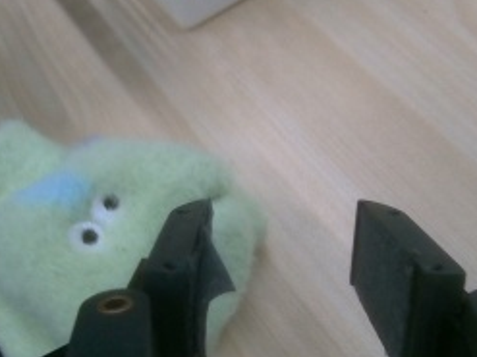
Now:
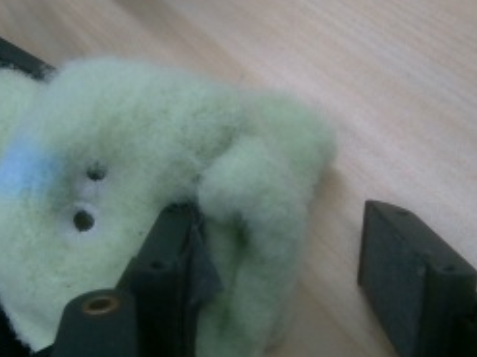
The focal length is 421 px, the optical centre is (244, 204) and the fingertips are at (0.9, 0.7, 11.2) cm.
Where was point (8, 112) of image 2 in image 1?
[19, 157]
